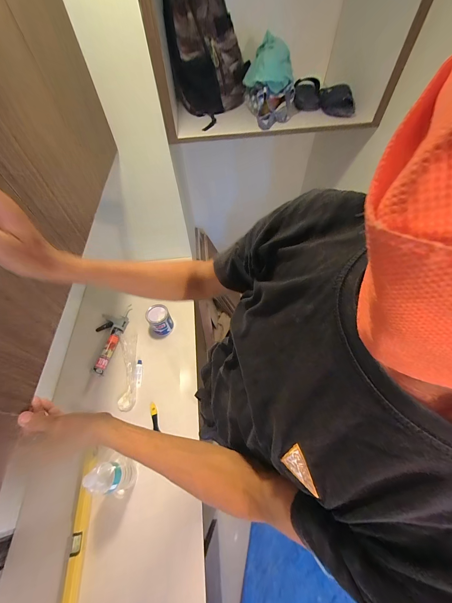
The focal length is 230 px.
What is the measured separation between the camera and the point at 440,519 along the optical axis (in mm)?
135

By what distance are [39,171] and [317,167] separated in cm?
123.5

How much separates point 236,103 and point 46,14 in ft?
3.164

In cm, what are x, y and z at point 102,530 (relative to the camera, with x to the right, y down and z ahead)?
(-38.1, 71.1, 71.0)

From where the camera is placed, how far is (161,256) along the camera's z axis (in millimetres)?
1466

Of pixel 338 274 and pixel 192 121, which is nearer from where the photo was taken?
pixel 338 274

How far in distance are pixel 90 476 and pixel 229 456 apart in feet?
1.669

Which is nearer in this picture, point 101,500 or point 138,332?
point 101,500

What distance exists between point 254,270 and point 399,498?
0.222m

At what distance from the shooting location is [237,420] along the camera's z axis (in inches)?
13.22

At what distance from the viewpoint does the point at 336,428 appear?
0.173m

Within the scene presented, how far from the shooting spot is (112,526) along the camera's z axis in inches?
28.49

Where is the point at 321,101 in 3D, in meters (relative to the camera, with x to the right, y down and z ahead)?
(0.471, -0.986, 1.127)

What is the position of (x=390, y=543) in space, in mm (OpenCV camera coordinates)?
(113, 166, 156)

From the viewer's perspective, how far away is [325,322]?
181 millimetres

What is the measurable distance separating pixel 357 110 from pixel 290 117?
1.085ft

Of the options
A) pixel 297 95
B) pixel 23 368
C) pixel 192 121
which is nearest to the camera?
pixel 23 368

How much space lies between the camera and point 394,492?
0.148 meters

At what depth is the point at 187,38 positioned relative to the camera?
1.022 m

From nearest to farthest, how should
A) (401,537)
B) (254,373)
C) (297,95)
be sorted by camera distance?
(401,537), (254,373), (297,95)

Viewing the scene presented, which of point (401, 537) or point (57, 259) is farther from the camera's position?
point (57, 259)

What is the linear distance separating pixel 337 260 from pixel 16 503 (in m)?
1.206

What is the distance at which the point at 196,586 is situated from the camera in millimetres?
764
